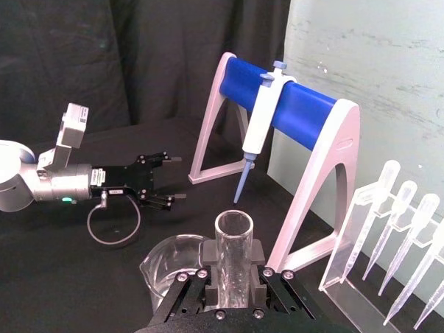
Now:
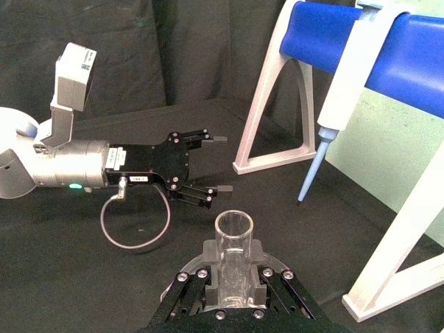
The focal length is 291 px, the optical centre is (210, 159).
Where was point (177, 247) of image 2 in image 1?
[146, 242]
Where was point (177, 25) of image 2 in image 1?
[138, 58]
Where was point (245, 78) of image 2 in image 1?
[198, 100]
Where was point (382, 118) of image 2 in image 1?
hidden
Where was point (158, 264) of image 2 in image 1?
[132, 255]
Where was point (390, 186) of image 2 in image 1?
hidden
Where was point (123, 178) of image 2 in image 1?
[104, 192]
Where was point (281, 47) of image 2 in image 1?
[220, 88]
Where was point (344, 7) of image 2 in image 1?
[257, 68]
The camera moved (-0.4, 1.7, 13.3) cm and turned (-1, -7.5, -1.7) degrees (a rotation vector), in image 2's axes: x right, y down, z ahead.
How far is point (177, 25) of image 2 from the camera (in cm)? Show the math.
Same point in image 1: (138, 58)
Lens distortion: small
With the camera's turn undone = (138, 58) rotated by (1, 7.5, 1.7) degrees = (180, 53)
Parallax in y = 53 - 25 = 28 px
Pixels from centre = 53 - 159 = -106 px
Depth = (focal length · move down - pixels from centre · move ahead) / parallax = (291 · 1.7 - (-106) · 13.3) / 28 = (494.7 - (-1409.8)) / 28 = 1904.5 / 28 = 68.0 cm
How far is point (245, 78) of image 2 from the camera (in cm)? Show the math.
Same point in image 1: (198, 100)
Lens distortion: small
With the camera's turn undone = (198, 100) rotated by (1, 7.5, 1.7) degrees = (238, 95)
Parallax in y = 95 - 78 = 17 px
Pixels from centre = 95 - 159 = -64 px
Depth = (focal length · move down - pixels from centre · move ahead) / parallax = (291 · 1.7 - (-64) · 13.3) / 17 = (494.7 - (-851.2)) / 17 = 1345.9 / 17 = 79.2 cm
